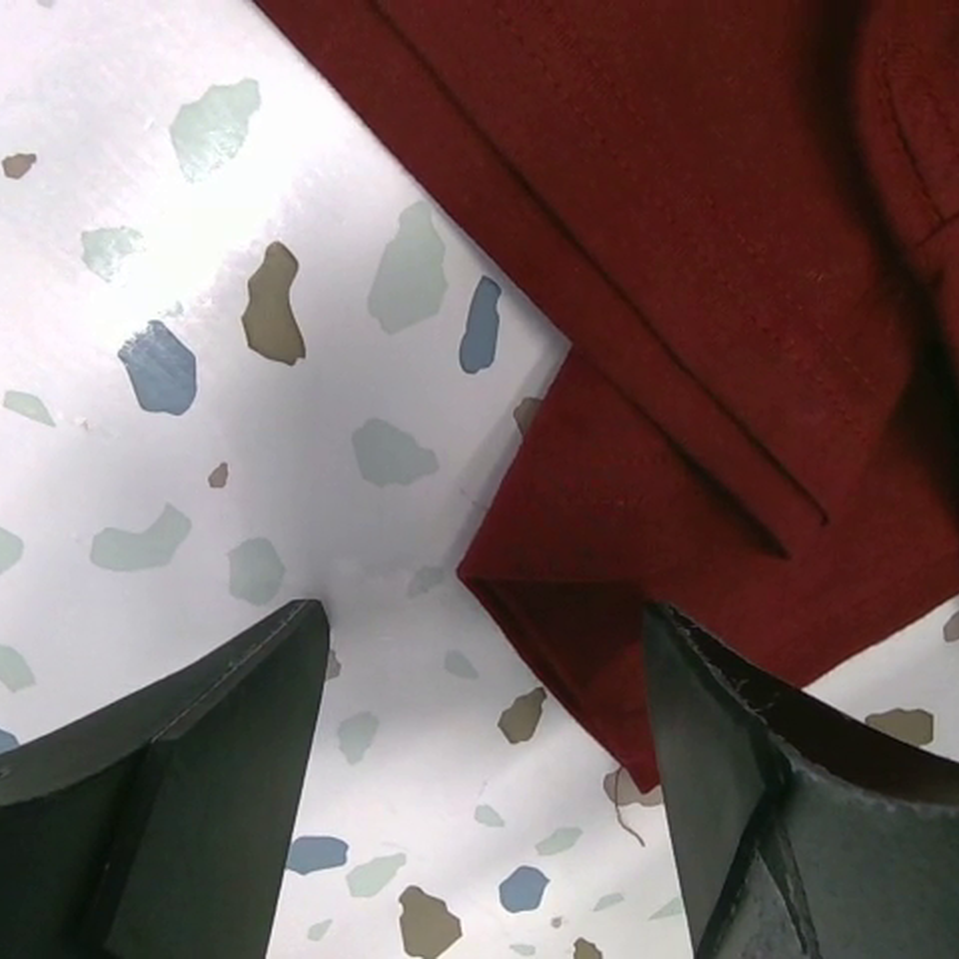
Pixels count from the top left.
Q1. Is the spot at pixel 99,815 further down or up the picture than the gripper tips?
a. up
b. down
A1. b

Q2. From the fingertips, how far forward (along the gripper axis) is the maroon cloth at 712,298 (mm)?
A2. 24 mm

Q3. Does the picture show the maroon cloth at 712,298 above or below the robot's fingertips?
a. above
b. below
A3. a

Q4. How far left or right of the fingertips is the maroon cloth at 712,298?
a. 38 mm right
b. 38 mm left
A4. a

